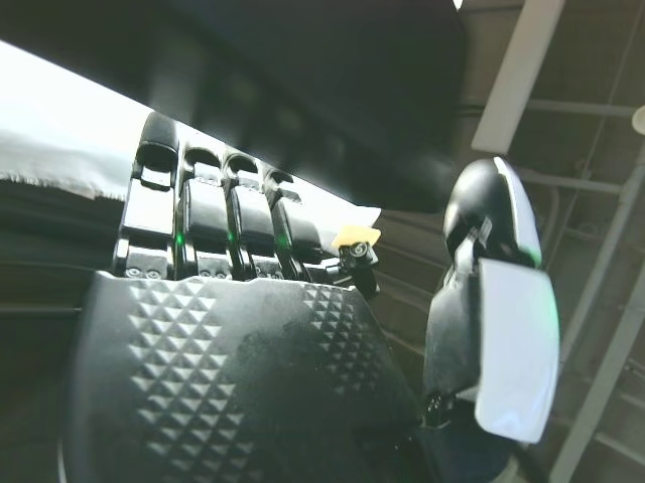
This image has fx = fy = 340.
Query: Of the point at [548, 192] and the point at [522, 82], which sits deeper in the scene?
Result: The point at [548, 192]
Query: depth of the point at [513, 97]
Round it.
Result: 173 cm
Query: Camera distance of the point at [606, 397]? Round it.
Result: 181 cm
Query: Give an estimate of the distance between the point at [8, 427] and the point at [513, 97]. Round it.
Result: 219 cm
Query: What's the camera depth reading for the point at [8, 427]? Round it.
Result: 39 cm
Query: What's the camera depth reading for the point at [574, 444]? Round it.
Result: 186 cm
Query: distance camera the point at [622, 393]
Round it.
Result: 185 cm
